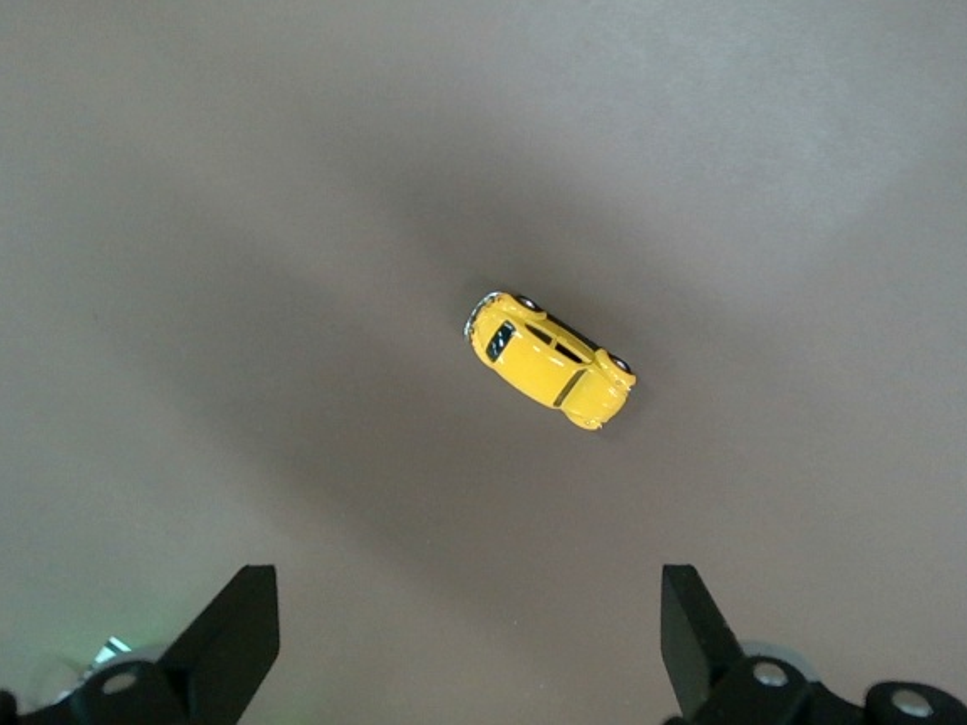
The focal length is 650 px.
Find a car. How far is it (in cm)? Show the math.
Location: (550, 362)
Edge pixels: (472, 310), (620, 408)
Apparent size = √((620 − 472)² + (408 − 310)²) = 178 px
Physical size ≈ 10.9 cm
Distance from the camera = focal length × physical size / apparent size = 650 × 10.9 / 178 = 39.8 cm
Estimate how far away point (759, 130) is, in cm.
36.2
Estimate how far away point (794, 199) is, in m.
0.369
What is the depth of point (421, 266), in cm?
41.5
